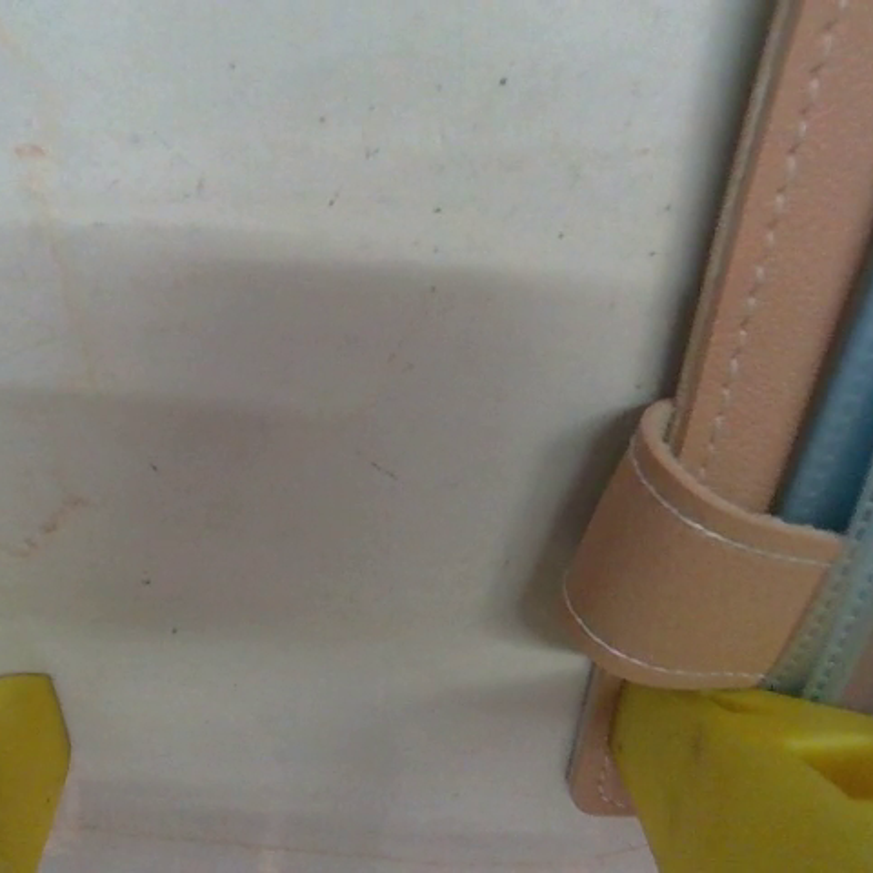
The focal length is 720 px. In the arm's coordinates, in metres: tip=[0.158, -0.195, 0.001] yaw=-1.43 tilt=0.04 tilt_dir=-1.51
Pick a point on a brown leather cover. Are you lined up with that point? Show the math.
Brown leather cover: pixel (657, 626)
Spot straight below the gripper: (345, 701)
Offset right in the image ≈ 0.027 m
Offset up in the image ≈ 0.028 m
Image right, in the arm's axes = (cos(yaw), sin(yaw)) = (cos(-1.43), sin(-1.43)) = (0.140, -0.990)
Image up, in the arm's axes = (-sin(yaw), cos(yaw)) = (0.990, 0.140)
Move = offset right × image right + offset up × image up = 0.027 × (0.140, -0.990) + 0.028 × (0.990, 0.140) = (0.032, -0.023) m
Target = tip + move = (0.158, -0.195) + (0.032, -0.023) = (0.190, -0.218) m
Distance to move = √(0.032² + (-0.023)²) = 0.039 m
Lined up (within 0.02 m)? 0.039 ≥ 0.02, so no
